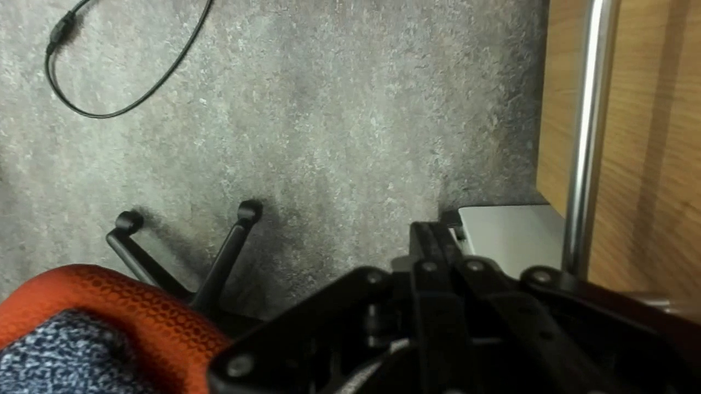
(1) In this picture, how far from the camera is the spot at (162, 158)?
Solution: The camera's distance to the spot at (162, 158) comes out to 1.027 m.
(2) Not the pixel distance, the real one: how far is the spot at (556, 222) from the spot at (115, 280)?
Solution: Between the spot at (556, 222) and the spot at (115, 280), the distance is 0.749 m.
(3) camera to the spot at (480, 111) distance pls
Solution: The spot at (480, 111) has a depth from the camera of 0.875 m.
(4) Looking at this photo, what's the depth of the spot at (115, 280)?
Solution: The camera sees the spot at (115, 280) at a depth of 0.573 m.
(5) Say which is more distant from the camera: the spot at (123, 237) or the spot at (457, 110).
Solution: Of the two, the spot at (123, 237) and the spot at (457, 110), the farther is the spot at (123, 237).
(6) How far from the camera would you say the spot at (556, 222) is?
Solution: The spot at (556, 222) has a depth from the camera of 0.757 m.
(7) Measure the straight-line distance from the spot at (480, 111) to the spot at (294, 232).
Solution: Measured in 3D, the distance from the spot at (480, 111) to the spot at (294, 232) is 0.533 m.
